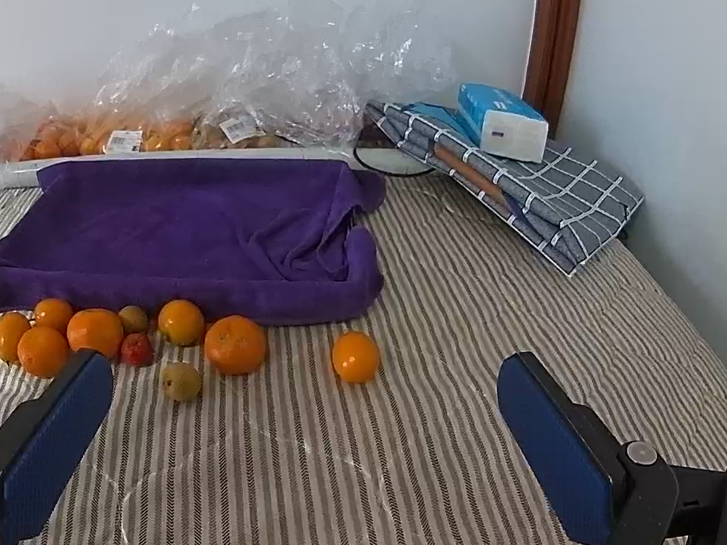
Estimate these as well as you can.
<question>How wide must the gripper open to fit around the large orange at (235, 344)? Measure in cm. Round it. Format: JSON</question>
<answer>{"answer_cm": 4}</answer>
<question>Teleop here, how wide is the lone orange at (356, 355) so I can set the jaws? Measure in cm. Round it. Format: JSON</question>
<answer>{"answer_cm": 3}</answer>
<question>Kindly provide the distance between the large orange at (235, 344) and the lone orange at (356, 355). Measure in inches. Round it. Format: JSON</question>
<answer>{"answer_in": 3}</answer>
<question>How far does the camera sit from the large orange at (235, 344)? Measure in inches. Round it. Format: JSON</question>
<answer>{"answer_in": 11}</answer>
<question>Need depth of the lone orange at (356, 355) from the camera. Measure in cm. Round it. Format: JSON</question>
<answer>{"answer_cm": 29}</answer>
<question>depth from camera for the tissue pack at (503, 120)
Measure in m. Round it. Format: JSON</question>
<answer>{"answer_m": 0.50}</answer>
